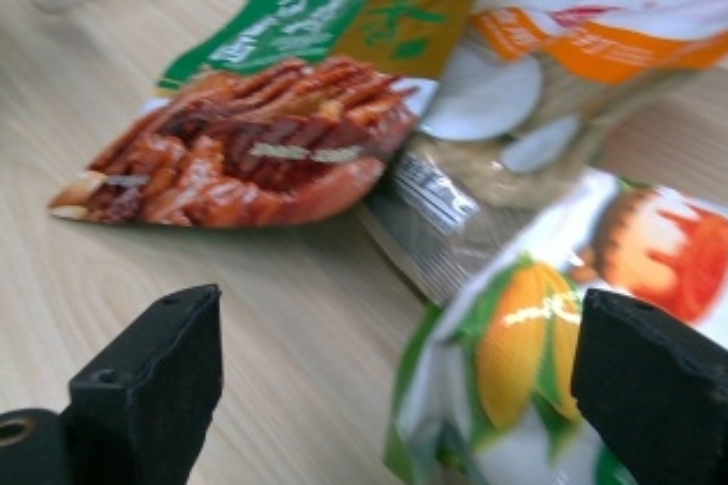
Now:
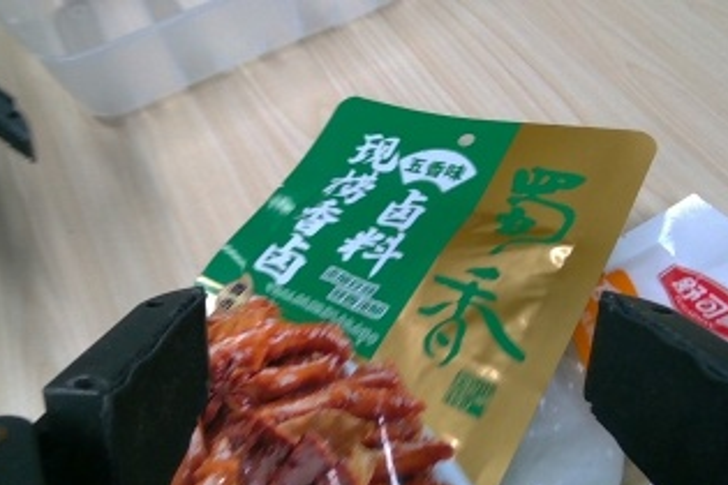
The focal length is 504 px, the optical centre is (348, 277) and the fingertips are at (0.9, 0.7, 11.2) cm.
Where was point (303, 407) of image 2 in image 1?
[272, 107]
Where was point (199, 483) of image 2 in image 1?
[186, 170]
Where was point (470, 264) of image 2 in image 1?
out of view
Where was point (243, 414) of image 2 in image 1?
[218, 121]
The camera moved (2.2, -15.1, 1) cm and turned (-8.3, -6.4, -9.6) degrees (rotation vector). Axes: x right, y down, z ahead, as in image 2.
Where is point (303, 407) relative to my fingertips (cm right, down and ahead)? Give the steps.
In image 1: (272, 107)
Lens distortion: small
Corrected for the turn = (272, 107) rotated by (8.3, 6.4, 9.6) degrees = (363, 16)
Shift in y = 16 − 407 = -391 px
Pixels from centre = 16 − 277 = -261 px
Depth = (focal length × move down − pixels from centre × move ahead) ÷ shift = (504 × (-15.1) − (-261) × 1) ÷ (-391) = (-7610.4 − (-261)) ÷ (-391) = -7349.4 ÷ (-391) = 18.8 cm
Right of the camera = (x − centre x) × depth ÷ focal length = (303 − 348) × 18.8 ÷ 504 = -1.7 cm
Down from the camera = (y − centre y) × depth ÷ focal length = (407 − 277) × 18.8 ÷ 504 = 4.8 cm
From the fingertips = (right, down, depth) − fingertips = (-1.7, 4.8, 18.8) − (0.9, 0.7, 11.2) = (-2.6, 4.1, 7.6) cm
If I closed now, would that point be between the fingertips? no
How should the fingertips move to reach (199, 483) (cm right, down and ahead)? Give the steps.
In image 1: (186, 170)
Lens distortion: small
Corrected for the turn = (186, 170) rotated by (8.3, 6.4, 9.6) degrees = (267, 73)
Shift in y = 73 − 483 = -410 px
Pixels from centre = 73 − 277 = -204 px
Depth = (focal length × move down − pixels from centre × move ahead) ÷ shift = (504 × (-15.1) − (-204) × 1) ÷ (-410) = (-7610.4 − (-204)) ÷ (-410) = -7406.4 ÷ (-410) = 18.1 cm
Right of the camera = (x − centre x) × depth ÷ focal length = (199 − 348) × 18.1 ÷ 504 = -5.4 cm
Down from the camera = (y − centre y) × depth ÷ focal length = (483 − 277) × 18.1 ÷ 504 = 7.4 cm
From the fingertips = (right, down, depth) − fingertips = (-5.4, 7.4, 18.1) − (0.9, 0.7, 11.2) = (-6.3, 6.7, 6.9) cm
If I closed now, would that point be between the fingertips? no
